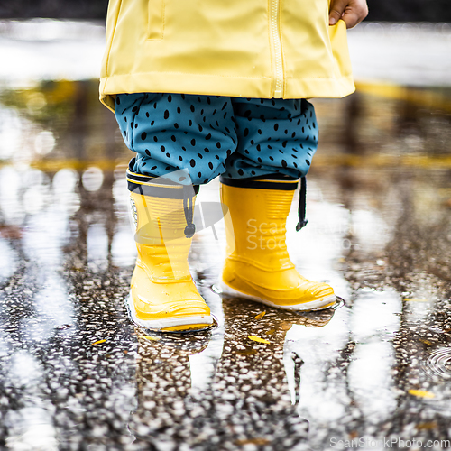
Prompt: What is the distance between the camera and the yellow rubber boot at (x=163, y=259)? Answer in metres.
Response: 1.288

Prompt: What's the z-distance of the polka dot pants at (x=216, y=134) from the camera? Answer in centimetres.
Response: 125.0

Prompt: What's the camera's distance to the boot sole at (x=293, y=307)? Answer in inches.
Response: 52.2

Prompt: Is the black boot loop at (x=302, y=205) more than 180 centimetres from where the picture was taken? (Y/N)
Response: N.

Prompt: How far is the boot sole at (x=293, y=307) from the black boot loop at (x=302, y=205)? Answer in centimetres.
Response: 14.9

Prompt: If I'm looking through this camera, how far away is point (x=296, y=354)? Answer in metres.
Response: 1.176

